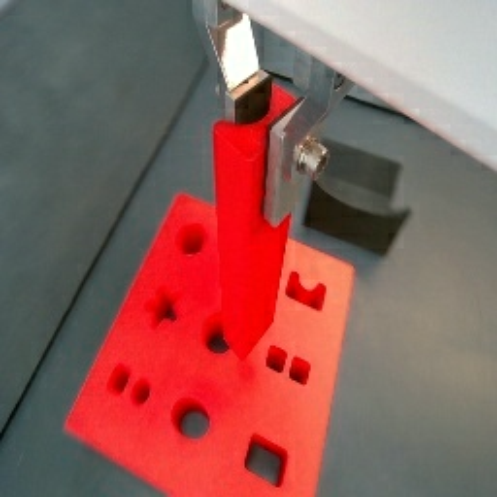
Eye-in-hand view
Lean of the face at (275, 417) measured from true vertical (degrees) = 89
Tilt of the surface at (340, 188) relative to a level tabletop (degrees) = 2
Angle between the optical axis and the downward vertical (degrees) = 32
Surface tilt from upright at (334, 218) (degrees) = 0
